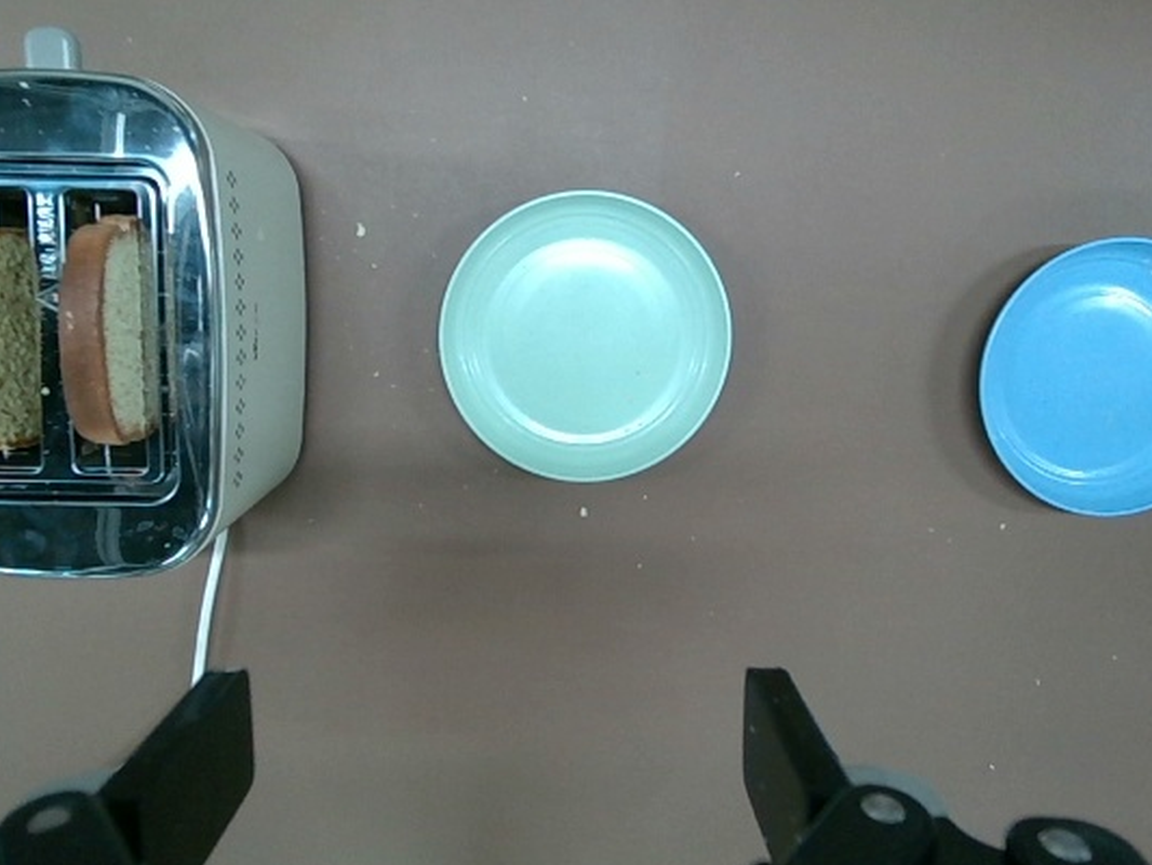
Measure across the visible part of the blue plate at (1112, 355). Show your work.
True span ≈ 19.6 cm
Edge pixels: (1108, 241), (1108, 515)
Apparent span = 515 - 241 = 274 px
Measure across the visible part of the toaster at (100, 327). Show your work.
True span ≈ 24.3 cm
Edge pixels: (89, 72), (112, 573)
Apparent span = √((112 - 89)² + (573 - 72)²) = 502 px
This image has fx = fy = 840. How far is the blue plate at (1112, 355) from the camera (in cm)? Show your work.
Depth = focal length · true span / apparent span = 840 · 19.6 / 274 = 60.1 cm
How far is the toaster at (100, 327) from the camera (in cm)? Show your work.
Depth = focal length · true span / apparent span = 840 · 24.3 / 502 = 40.7 cm
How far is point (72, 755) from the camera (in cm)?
61.8
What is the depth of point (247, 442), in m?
0.46
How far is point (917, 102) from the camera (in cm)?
57.7
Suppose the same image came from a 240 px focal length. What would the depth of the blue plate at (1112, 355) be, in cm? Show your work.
Depth = focal length · true span / apparent span = 240 · 19.6 / 274 = 17.2 cm
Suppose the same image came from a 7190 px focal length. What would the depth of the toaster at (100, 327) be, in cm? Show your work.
Depth = focal length · true span / apparent span = 7190 · 24.3 / 502 = 348.0 cm
